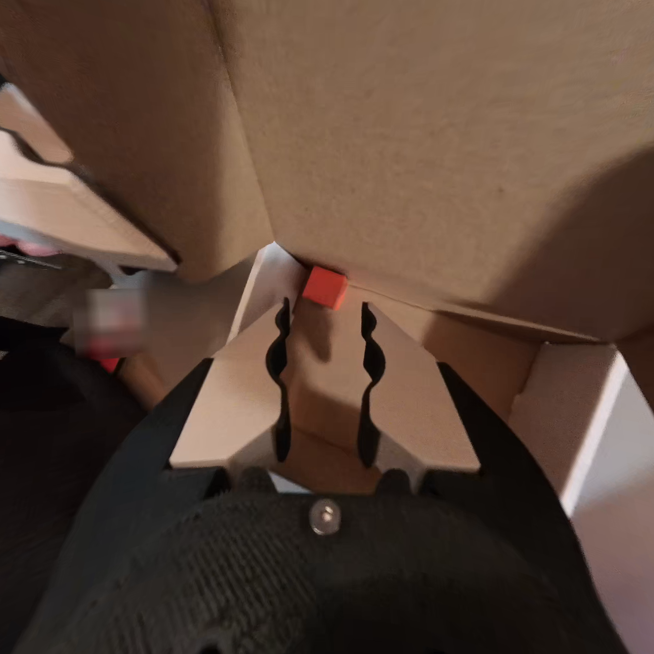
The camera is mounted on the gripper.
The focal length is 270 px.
Q: Where along the depth axis is the orange cube located at [323, 291], counting from the camera? Report lengths in mm. Number only.
A: 159
Q: What's the distance from my viewpoint to the spot at pixel [327, 422]? Report lengths in mm. Number only.
A: 177
Q: Can you tell how far the spot at pixel [74, 201] is from the camera? Report lengths in mm. Number only.
A: 64
Q: Report the point-to-point distance between the spot at pixel [448, 577] and the orange cube located at [323, 291]. Report lengths in mm. Number only.
A: 132
Q: Depth-wise, the spot at pixel [437, 446] or the spot at pixel [307, 426]: which comes first?
A: spot at pixel [437, 446]
Q: please estimate depth for the spot at pixel [448, 577]
Report lengths in mm. Number only.
A: 43
Q: nearer the camera? the spot at pixel [244, 192] or the spot at pixel [118, 480]
A: spot at pixel [118, 480]
Q: What is the Euclidean distance between the spot at pixel [437, 446] and the spot at pixel [327, 422]? Report lengths in mm. Number only.
A: 119
